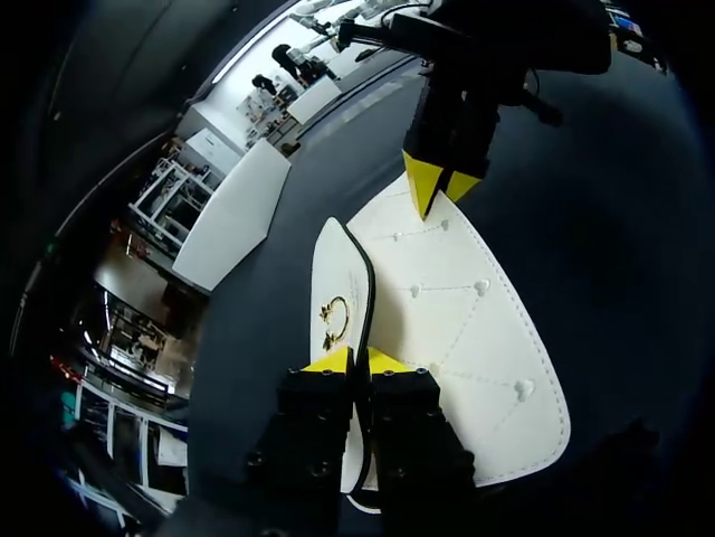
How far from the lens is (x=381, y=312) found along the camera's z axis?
13.5 cm

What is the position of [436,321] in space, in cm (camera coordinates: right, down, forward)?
(3.9, 2.7, 10.9)

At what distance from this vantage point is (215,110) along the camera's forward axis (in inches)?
138.86

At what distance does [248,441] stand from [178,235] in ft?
11.419

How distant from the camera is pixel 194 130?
11.031 feet

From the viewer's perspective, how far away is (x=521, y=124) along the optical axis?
0.659ft

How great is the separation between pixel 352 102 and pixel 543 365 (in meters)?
1.143

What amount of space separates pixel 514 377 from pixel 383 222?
0.138 meters

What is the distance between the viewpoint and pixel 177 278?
2.464m

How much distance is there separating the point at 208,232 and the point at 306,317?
1.198 feet

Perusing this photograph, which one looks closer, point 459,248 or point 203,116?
point 459,248

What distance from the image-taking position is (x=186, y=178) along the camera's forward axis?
297.4 cm

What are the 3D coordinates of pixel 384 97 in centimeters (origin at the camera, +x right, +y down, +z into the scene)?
(8.2, -49.5, 56.3)

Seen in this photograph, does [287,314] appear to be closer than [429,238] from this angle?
No

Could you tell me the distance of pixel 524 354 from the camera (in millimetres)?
69

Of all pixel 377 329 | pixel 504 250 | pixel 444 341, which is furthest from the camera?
pixel 504 250

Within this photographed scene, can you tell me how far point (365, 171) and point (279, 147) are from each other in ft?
16.947

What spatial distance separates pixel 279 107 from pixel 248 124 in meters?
0.790

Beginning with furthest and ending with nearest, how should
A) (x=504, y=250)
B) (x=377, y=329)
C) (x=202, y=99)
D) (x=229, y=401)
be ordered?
(x=202, y=99)
(x=229, y=401)
(x=504, y=250)
(x=377, y=329)

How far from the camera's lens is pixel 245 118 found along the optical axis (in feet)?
12.754

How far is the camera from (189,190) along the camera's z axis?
304.9 cm

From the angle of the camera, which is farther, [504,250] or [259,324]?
[259,324]

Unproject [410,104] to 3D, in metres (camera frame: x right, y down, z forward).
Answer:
(0.117, -0.354, 0.420)
